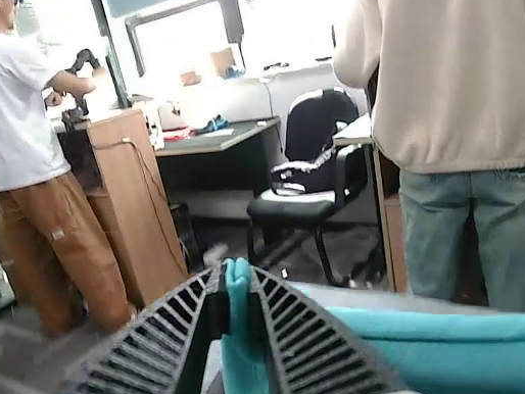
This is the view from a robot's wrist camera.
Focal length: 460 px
The camera sees point x=387, y=77 at a depth of 106.7cm.
The distance between the lens and point x=389, y=382 is 8.5cm.
distance from point x=280, y=90 to point x=387, y=77 is roughly 160.5cm
Of point x=280, y=90 and point x=452, y=77, the camera is closer to point x=452, y=77.
